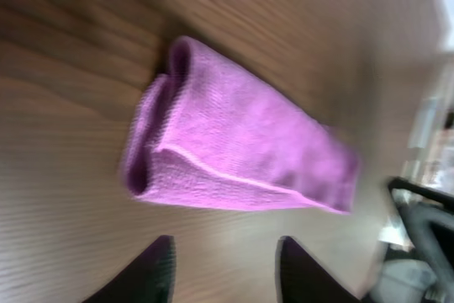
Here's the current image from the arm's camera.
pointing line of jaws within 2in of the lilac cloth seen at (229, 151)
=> yep
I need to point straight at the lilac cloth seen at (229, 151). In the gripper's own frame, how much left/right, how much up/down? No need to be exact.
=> 1cm right, 2cm down
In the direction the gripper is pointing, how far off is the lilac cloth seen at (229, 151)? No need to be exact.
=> 12cm
